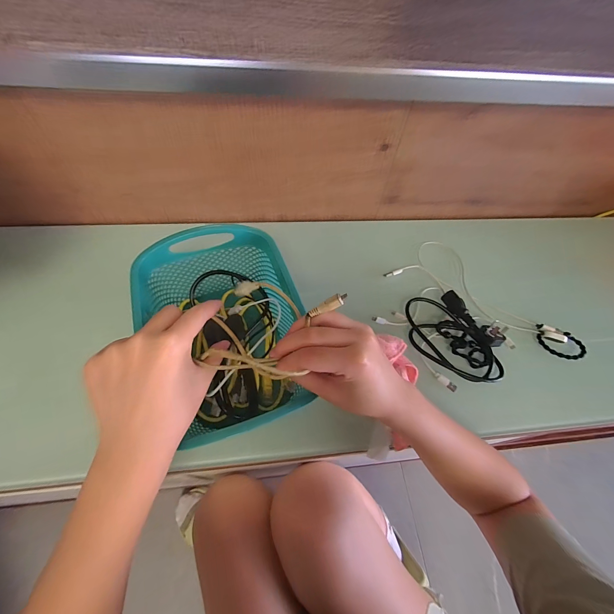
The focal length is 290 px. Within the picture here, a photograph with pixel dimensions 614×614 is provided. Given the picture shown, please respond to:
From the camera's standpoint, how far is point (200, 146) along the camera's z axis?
429 millimetres

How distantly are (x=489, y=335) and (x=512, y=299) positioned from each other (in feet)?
2.415

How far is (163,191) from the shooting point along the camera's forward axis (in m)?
0.489

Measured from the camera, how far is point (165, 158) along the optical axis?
0.439 metres

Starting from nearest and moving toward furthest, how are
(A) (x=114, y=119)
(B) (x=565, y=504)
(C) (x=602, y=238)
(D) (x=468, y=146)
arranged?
(A) (x=114, y=119) < (D) (x=468, y=146) < (C) (x=602, y=238) < (B) (x=565, y=504)

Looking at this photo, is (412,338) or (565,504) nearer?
(412,338)

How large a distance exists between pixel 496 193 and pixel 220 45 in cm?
52.9

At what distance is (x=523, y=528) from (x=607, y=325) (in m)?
0.851

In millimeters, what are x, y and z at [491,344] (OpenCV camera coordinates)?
(272, 55, 432)

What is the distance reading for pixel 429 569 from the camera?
701 millimetres

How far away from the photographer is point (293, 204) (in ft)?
1.759

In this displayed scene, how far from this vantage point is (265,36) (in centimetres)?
31.8

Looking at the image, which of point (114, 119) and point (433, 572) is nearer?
point (114, 119)

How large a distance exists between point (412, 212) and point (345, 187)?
6.07 inches

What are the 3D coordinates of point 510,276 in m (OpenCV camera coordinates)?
(0.667, -0.100, 0.961)

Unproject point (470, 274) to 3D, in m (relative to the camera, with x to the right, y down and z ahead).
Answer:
(0.586, -0.115, 1.053)

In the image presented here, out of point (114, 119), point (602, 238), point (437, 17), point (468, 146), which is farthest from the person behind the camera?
point (602, 238)

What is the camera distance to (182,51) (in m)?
0.321

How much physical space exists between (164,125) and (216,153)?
7.2 cm

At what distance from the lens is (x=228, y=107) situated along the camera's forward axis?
396 millimetres

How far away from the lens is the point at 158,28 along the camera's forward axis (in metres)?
0.303

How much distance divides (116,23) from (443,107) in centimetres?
40.7

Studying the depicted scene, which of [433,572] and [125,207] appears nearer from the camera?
[125,207]
